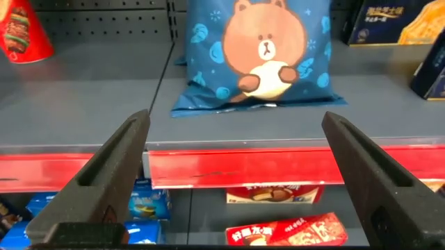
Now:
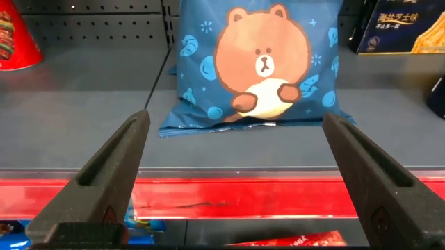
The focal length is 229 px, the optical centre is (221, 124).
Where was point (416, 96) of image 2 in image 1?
[401, 80]
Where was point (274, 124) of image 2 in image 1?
[274, 105]
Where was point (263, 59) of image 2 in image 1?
[265, 44]
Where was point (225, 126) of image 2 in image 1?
[231, 107]
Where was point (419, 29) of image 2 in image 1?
[404, 22]
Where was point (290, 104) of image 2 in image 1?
[289, 84]
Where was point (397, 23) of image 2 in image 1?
[384, 17]
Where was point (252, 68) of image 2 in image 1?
[256, 52]
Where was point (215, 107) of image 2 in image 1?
[223, 88]
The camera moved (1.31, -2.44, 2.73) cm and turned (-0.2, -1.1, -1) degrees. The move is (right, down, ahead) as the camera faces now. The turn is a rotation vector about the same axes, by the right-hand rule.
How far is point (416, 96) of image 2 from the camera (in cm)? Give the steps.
Match in image 1: (401, 80)
Lens distortion: small
Without the rotation = (401, 80) rotated by (0.2, 1.1, 1) degrees = (409, 82)
Disparity in y = 82 - 96 = -14 px
Pixels from centre = 82 - 124 = -42 px
Depth = (focal length * move down - pixels from centre * move ahead) / disparity = (229 * (-2.44) - (-42) * 2.73) / (-14) = (-558.76 - (-114.66)) / (-14) = -444.1 / (-14) = 31.7 cm
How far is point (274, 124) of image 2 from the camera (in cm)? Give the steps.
Match in image 1: (274, 105)
Lens distortion: small
Without the rotation = (274, 105) rotated by (0.2, 1.1, 1) degrees = (279, 105)
Disparity in y = 105 - 124 = -19 px
Pixels from centre = 105 - 124 = -19 px
Depth = (focal length * move down - pixels from centre * move ahead) / disparity = (229 * (-2.44) - (-19) * 2.73) / (-19) = (-558.76 - (-51.87)) / (-19) = -506.89 / (-19) = 26.7 cm
